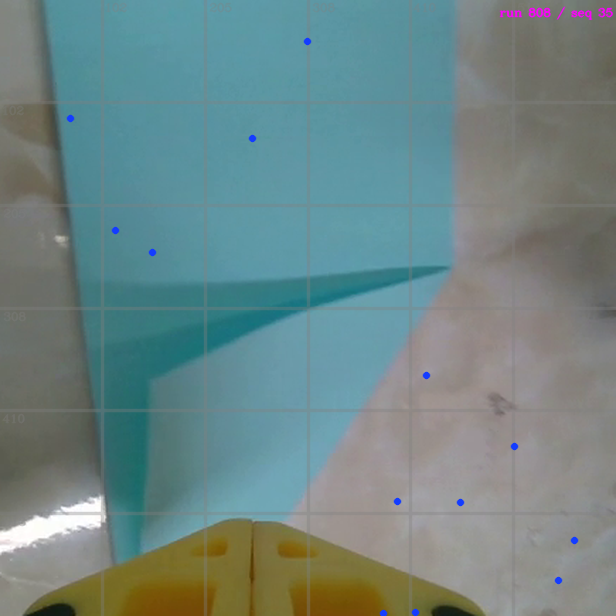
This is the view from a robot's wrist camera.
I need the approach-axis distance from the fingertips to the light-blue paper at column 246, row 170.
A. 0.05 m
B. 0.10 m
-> A
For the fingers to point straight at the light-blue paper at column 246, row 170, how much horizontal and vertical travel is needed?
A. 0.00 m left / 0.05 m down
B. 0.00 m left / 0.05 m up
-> B
